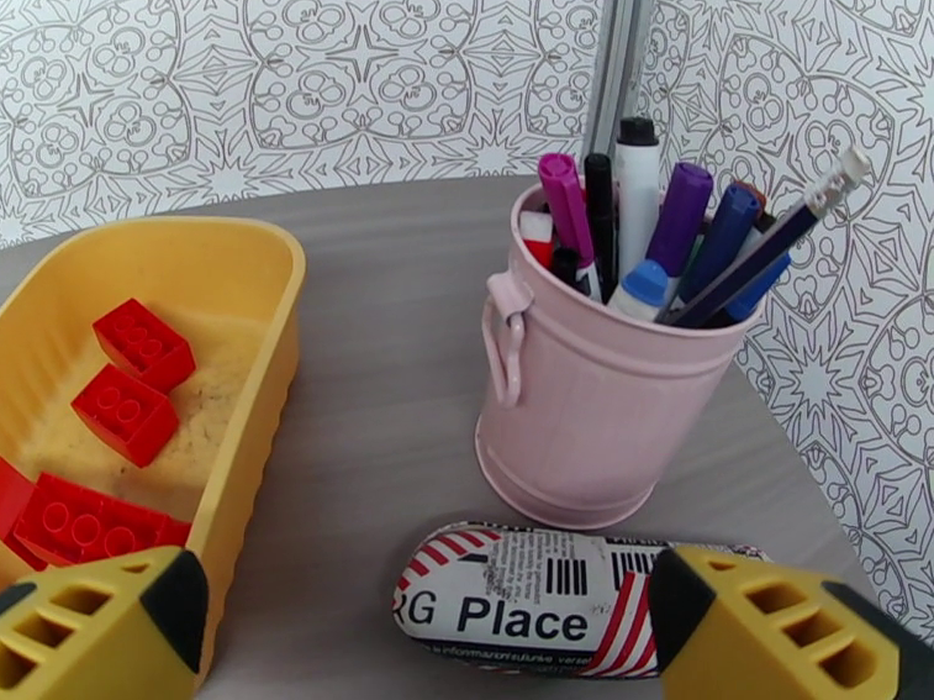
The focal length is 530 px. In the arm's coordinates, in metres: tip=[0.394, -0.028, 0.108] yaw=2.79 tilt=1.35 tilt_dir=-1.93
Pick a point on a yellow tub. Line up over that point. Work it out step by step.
Yellow tub: pixel (222, 282)
Spot straight below the gripper: (439, 681)
Offset right in the picture ~ -0.111 m
Offset up in the picture ~ 0.171 m
Picture right, in the arm's axes = (cos(yaw), sin(yaw)) = (cos(2.79), sin(2.79)) = (-0.939, 0.344)
Picture up, in the arm's axes = (-sin(yaw), cos(yaw)) = (-0.344, -0.939)
Move = offset right * picture right + offset up * picture up = -0.111 * (-0.939, 0.344) + 0.171 * (-0.344, -0.939) = (0.045, -0.199) m
Target = tip + move = (0.394, -0.028) + (0.045, -0.199) = (0.439, -0.227) m
Distance to move = sqrt(0.045**2 + (-0.199)**2) = 0.204 m
Lined up to begin with (within 0.02 m)? 0.204 >= 0.02, so no
